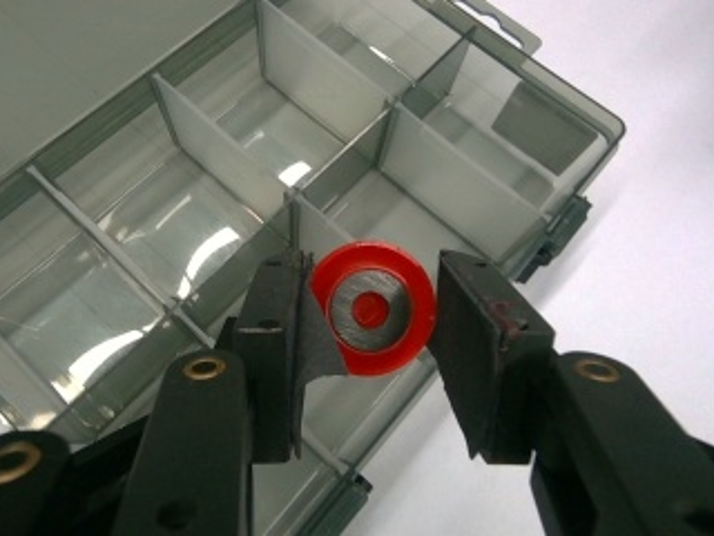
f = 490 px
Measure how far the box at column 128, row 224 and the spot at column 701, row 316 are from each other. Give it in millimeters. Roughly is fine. 226 mm
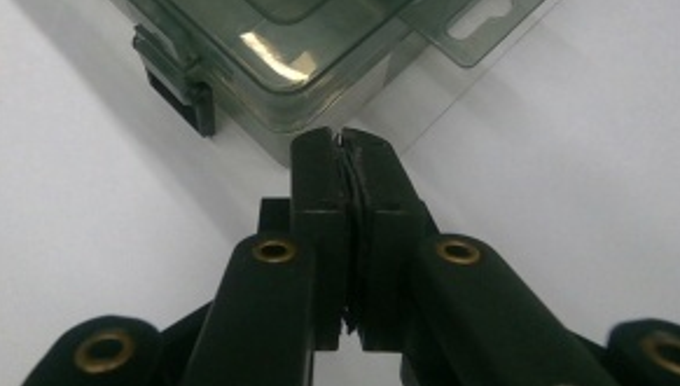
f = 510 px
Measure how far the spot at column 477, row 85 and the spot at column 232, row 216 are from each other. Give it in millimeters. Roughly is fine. 86 mm
